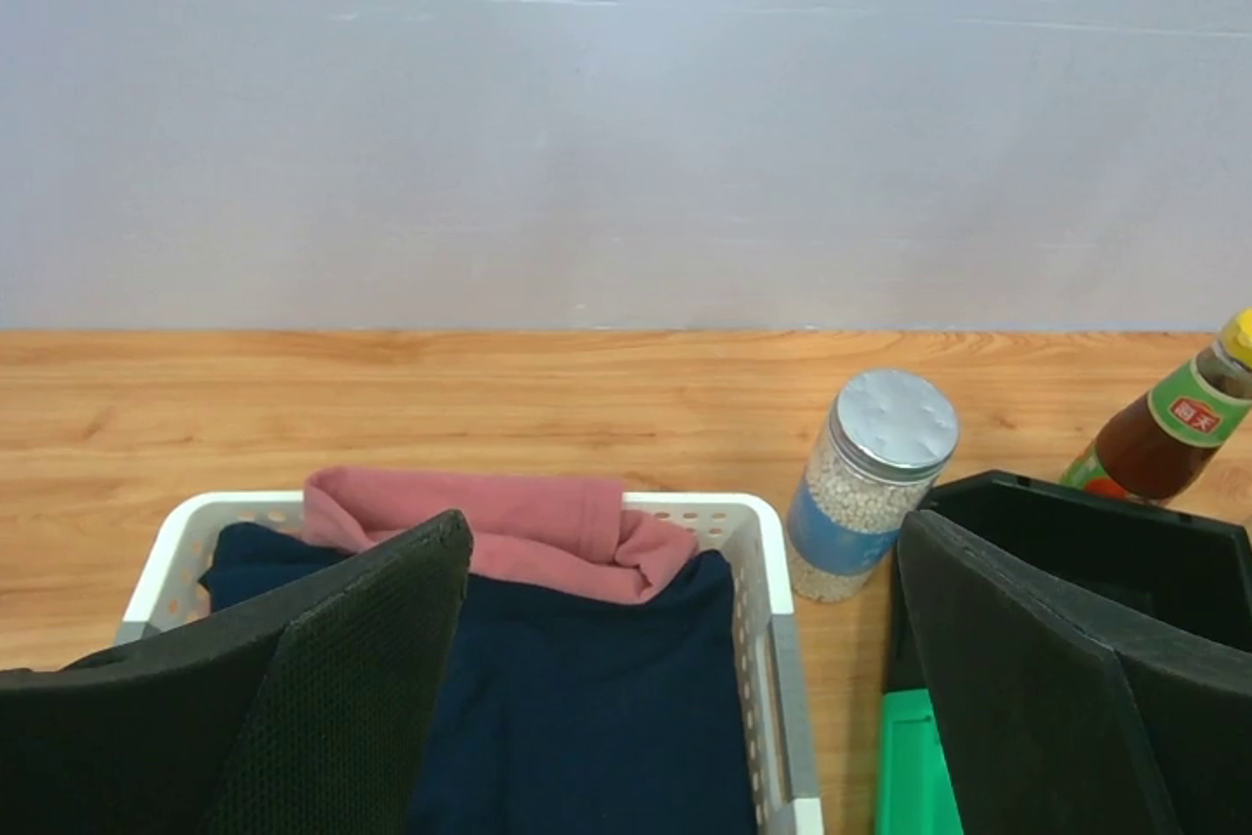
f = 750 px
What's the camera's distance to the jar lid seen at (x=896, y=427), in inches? 13.3
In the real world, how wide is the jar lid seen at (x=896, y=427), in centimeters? 5.6
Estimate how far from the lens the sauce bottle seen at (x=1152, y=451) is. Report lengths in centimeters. 39.0
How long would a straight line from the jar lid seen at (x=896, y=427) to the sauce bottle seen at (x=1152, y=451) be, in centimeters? 15.8
